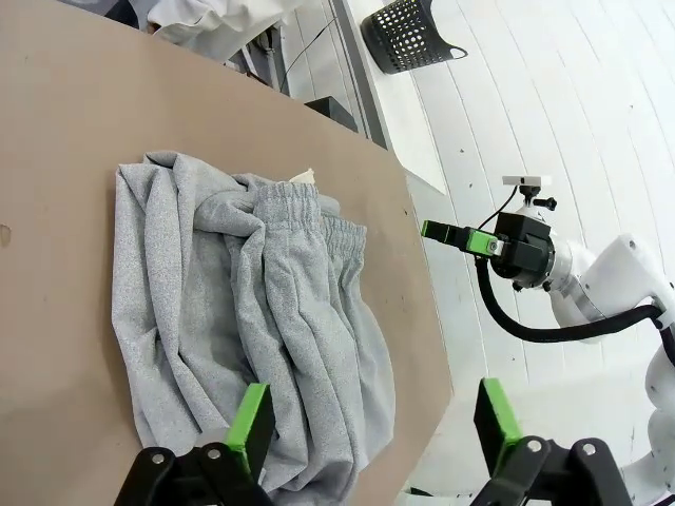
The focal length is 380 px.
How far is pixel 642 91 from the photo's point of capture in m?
1.22

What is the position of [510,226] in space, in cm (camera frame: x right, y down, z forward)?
(21.6, -3.9, 43.7)

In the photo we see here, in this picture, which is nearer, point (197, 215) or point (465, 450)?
point (197, 215)

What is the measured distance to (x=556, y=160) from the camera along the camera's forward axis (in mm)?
1465

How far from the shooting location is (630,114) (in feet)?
4.19

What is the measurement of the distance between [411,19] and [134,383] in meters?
0.99

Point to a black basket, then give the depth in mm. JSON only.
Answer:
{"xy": [406, 41], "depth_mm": 877}

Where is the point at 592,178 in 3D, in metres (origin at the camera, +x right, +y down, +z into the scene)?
(1.142, -0.353, 1.408)

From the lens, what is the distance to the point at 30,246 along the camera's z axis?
166 mm

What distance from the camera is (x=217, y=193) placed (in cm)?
27.8

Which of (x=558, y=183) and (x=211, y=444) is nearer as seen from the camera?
(x=211, y=444)

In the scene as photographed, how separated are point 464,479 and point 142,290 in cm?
198.3

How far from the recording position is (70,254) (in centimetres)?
19.0

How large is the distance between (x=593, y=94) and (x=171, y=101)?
1.79 metres

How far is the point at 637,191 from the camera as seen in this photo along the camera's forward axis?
1.32 m

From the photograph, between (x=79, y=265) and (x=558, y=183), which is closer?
(x=79, y=265)

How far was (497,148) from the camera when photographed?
156.6 cm

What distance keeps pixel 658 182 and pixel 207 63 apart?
1851 mm
